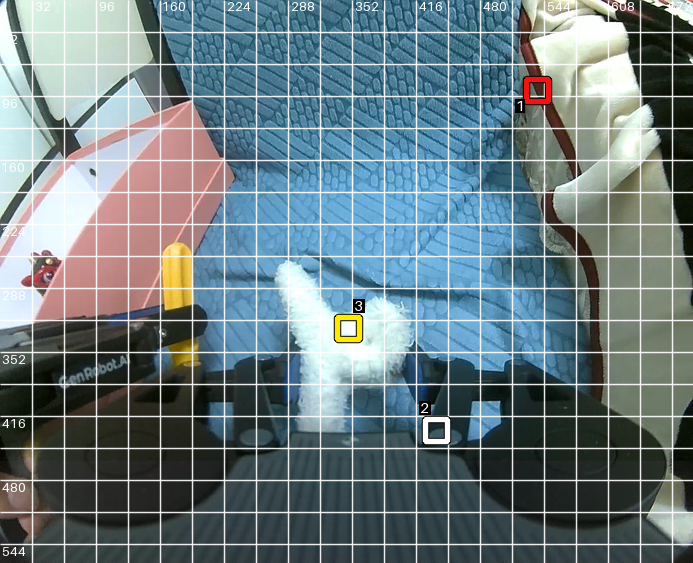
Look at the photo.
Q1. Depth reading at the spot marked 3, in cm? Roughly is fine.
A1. ~13 centimetres

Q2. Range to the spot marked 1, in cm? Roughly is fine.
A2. ~19 centimetres

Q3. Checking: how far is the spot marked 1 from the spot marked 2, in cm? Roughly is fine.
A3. ~25 centimetres

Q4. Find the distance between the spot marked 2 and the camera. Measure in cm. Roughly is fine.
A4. ~6 centimetres

